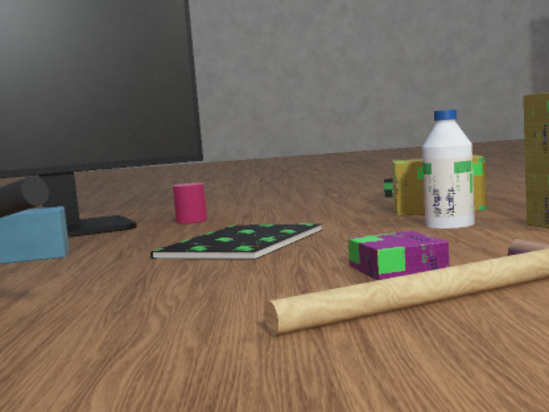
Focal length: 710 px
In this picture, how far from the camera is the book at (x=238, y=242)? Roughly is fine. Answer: 901 millimetres
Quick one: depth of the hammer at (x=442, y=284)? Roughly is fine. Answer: 555 millimetres
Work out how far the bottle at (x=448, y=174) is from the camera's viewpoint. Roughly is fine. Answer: 933 millimetres
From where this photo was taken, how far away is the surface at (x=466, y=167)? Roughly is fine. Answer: 936 millimetres
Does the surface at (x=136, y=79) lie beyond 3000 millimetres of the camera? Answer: no
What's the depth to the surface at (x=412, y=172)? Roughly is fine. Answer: 1091 millimetres
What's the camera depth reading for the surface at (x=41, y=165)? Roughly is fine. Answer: 1206 millimetres
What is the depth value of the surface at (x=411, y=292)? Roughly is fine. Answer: 543 millimetres
